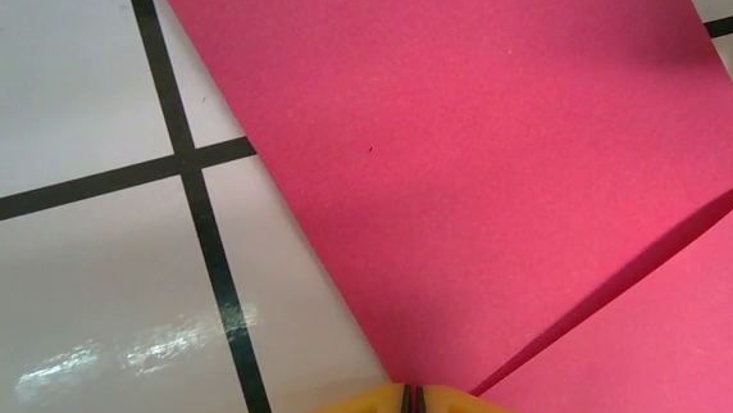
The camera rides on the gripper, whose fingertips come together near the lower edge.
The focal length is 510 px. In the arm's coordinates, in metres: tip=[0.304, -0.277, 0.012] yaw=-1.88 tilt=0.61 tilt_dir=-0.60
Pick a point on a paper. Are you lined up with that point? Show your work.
Paper: pixel (488, 105)
Spot straight below the gripper: (411, 403)
Error right in the image ≈ 0.016 m
Error up in the image ≈ 0.060 m
Image right, in the arm's axes = (cos(yaw), sin(yaw)) = (cos(-1.88), sin(-1.88)) = (-0.304, -0.953)
Image up, in the arm's axes = (-sin(yaw), cos(yaw)) = (0.953, -0.304)
Move = error right × image right + error up × image up = 0.016 × (-0.304, -0.953) + 0.060 × (0.953, -0.304) = (0.052, -0.033) m
Target = tip + move = (0.304, -0.277) + (0.052, -0.033) = (0.356, -0.310) m
Length of the move = √(0.052² + (-0.033)²) = 0.062 m
Lined up (within 0.02 m)? 0.062 ≥ 0.02, so no
